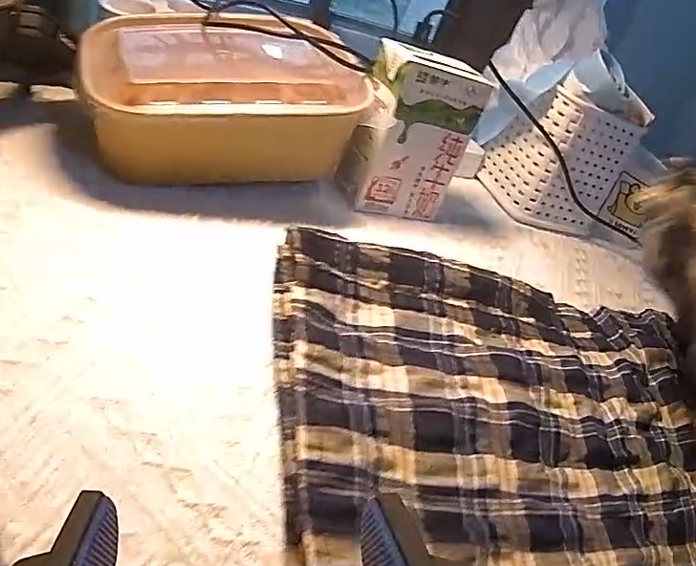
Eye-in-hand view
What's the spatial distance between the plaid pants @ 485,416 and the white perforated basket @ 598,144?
Approx. 28.5 cm
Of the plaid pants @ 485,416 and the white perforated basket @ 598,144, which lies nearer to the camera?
The plaid pants
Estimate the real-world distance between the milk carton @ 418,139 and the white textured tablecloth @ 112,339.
Approx. 22.6 cm
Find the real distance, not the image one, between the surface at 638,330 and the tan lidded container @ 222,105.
Approx. 29.4 cm
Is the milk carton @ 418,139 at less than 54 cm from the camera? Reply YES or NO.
YES
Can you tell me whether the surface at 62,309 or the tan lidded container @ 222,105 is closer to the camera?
The surface at 62,309
